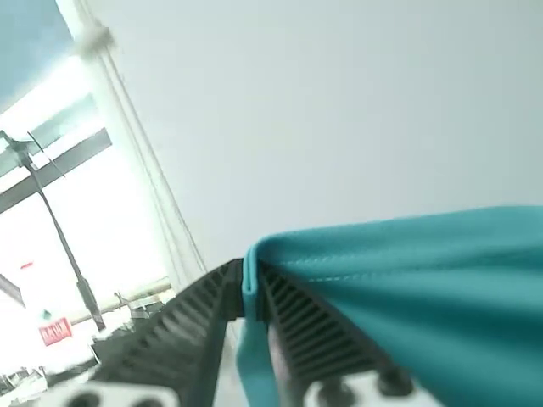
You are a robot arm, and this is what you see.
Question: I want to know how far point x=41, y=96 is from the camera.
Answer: It's about 236.1 centimeters away.

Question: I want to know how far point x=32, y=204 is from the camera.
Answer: It's about 240.2 centimeters away.

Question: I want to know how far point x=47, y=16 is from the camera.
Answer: It's about 208.1 centimeters away.

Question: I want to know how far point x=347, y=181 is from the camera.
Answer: It's about 56.9 centimeters away.

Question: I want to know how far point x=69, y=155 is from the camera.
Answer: It's about 244.4 centimeters away.

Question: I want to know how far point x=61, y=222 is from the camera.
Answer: It's about 249.9 centimeters away.

